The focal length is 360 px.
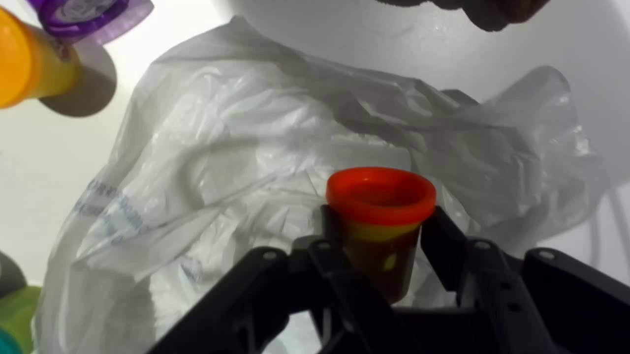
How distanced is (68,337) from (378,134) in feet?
0.688

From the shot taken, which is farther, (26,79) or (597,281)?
(26,79)

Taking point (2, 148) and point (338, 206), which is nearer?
point (338, 206)

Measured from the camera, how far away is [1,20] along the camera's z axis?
0.164 meters

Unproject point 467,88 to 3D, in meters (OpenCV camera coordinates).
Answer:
(0.099, -0.060, 0.237)

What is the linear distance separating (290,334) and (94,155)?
18.3 centimetres

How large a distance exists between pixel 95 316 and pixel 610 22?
36.2 cm

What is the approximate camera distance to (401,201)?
173 millimetres

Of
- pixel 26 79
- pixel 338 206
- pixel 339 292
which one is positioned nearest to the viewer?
pixel 339 292

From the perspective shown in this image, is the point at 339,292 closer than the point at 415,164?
Yes

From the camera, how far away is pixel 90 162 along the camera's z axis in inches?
9.15

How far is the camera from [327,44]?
22.3 cm

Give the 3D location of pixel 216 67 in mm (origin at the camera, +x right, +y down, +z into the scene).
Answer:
(-59, -67, 213)

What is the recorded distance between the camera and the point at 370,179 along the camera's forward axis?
177mm

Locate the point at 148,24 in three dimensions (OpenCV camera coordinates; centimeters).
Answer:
(-9.9, -9.2, 21.3)

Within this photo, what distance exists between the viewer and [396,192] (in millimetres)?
175

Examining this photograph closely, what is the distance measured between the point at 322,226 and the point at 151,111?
0.134m

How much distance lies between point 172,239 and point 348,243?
12.7 centimetres

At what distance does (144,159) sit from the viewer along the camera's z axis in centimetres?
21.6

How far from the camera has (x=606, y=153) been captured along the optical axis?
257 millimetres

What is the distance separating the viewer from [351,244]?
15.2 cm

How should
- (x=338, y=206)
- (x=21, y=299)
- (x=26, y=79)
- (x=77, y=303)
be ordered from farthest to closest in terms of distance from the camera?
(x=21, y=299), (x=77, y=303), (x=26, y=79), (x=338, y=206)

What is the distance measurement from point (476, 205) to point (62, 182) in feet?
0.889
